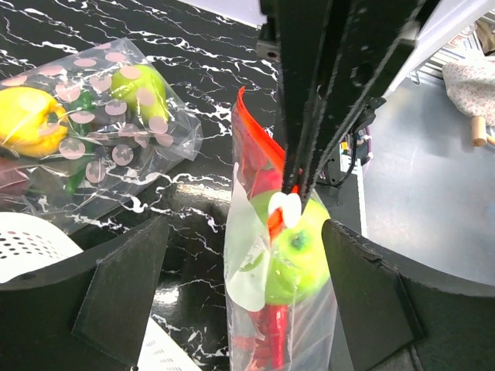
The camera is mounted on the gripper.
Horizontal side of the fingertips where the white perforated basket located at <33, 243> appears: left
The green apple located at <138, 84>, as compared with the white perforated basket located at <33, 243>, is found further to the right in the image.
The sideways direction that takes the gripper toward the bag located at <95, 124> is left.
The vertical direction in the picture that takes the white perforated basket located at <33, 243> to the bag located at <95, 124> is up.
The green apple is the target; the vertical direction the white perforated basket located at <33, 243> needs to travel in the image is up.
